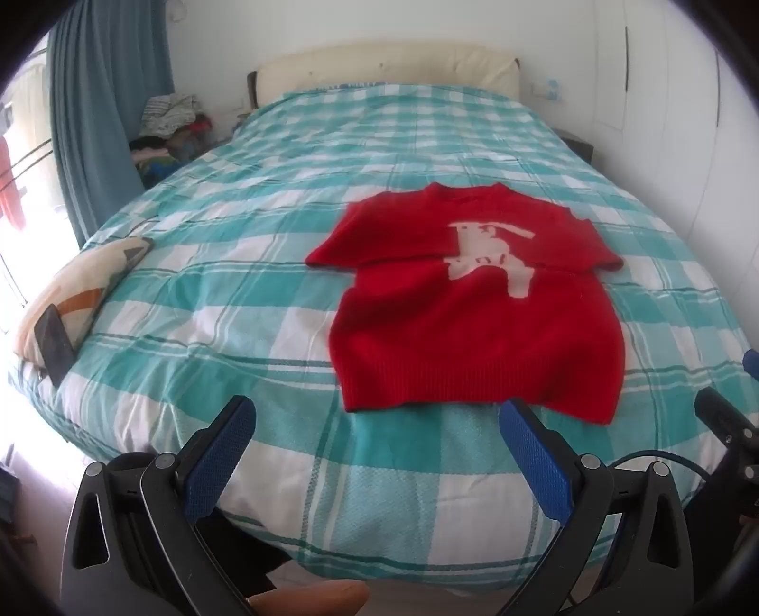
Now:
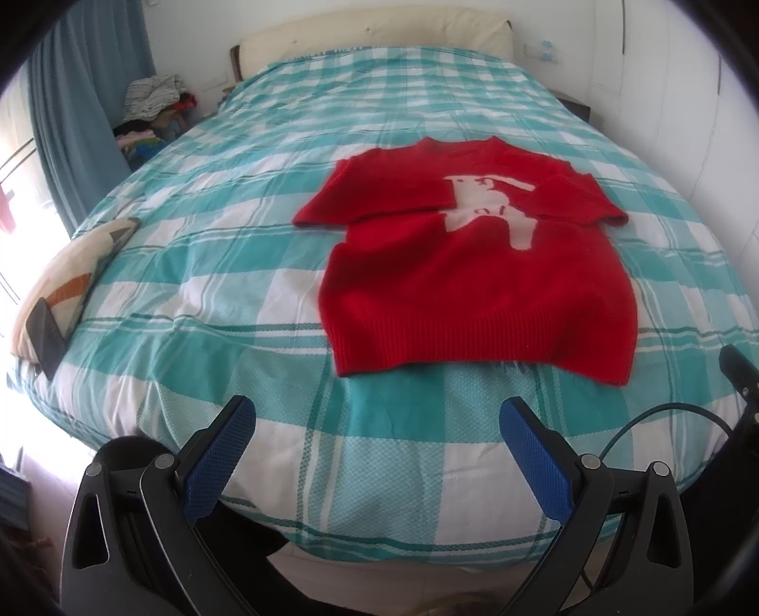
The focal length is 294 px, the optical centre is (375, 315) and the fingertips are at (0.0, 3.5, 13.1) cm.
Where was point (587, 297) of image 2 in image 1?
[578, 343]
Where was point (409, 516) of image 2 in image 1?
[405, 538]
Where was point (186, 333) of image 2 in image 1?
[201, 361]
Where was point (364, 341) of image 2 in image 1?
[369, 380]
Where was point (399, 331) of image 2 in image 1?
[403, 374]
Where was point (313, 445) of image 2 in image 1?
[320, 472]
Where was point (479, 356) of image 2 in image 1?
[475, 398]
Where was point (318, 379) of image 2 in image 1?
[327, 413]
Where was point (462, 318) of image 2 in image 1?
[460, 363]
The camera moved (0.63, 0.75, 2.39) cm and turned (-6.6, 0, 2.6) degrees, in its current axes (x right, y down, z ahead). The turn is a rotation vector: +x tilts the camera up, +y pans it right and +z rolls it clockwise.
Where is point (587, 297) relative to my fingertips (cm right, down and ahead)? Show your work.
Match in image 1: (578, 343)
Lens distortion: too large to triangulate
Depth ≈ 22.1 cm
Right of the camera ≈ 19.8 cm
Down from the camera ≈ -1.6 cm
From the fingertips = (right, down, depth) - fingertips = (19.8, -1.6, 22.1) - (0.0, 3.5, 13.1) = (19.8, -5.1, 9.0) cm
Between the fingers? no
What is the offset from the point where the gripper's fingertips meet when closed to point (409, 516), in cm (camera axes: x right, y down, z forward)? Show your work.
Match in image 1: (405, 538)
Lens distortion: too large to triangulate
Depth ≈ 15.6 cm
Right of the camera ≈ 2.2 cm
Down from the camera ≈ 13.0 cm
From the fingertips = (right, down, depth) - fingertips = (2.2, 13.0, 15.6) - (0.0, 3.5, 13.1) = (2.2, 9.5, 2.5) cm
Between the fingers? no
